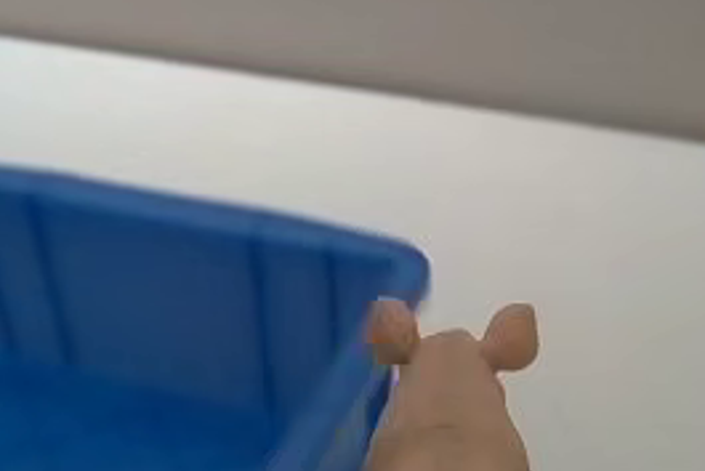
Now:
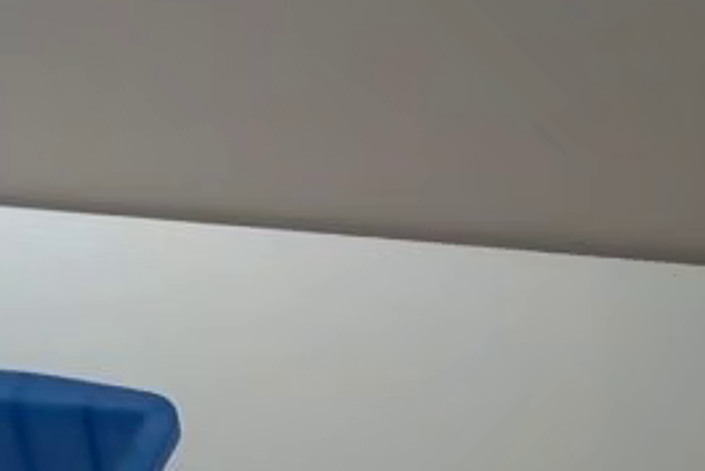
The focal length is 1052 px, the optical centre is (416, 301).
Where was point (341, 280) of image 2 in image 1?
[565, 167]
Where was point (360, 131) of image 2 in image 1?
[597, 9]
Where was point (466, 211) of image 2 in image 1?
[703, 105]
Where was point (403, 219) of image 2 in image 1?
[631, 110]
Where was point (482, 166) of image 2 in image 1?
out of view
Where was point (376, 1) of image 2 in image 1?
out of view
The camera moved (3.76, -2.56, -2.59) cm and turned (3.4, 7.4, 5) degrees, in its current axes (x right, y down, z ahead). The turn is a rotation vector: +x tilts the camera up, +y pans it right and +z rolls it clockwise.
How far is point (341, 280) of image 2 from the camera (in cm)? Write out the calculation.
In image 1: (565, 167)
Lens distortion: small
With the camera's turn undone = (565, 167) rotated by (-3.4, -7.4, -5) degrees = (418, 225)
Shift in x = 418 - 341 = 77 px
Pixels from centre = 418 - 416 = 2 px
Depth = (focal length × move right - pixels from centre × move ahead) / shift = (1052 × 3.76 - 2 × (-2.59)) / 77 = (3955.52 - (-5.18)) / 77 = 3960.7 / 77 = 51.4 cm
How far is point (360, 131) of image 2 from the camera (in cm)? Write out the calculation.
In image 1: (597, 9)
Lens distortion: small
With the camera's turn undone = (597, 9) rotated by (-3.4, -7.4, -5) degrees = (435, 70)
Shift in x = 435 - 360 = 75 px
Pixels from centre = 435 - 416 = 19 px
Depth = (focal length × move right - pixels from centre × move ahead) / shift = (1052 × 3.76 - 19 × (-2.59)) / 75 = (3955.52 - (-49.21)) / 75 = 4004.73 / 75 = 53.4 cm
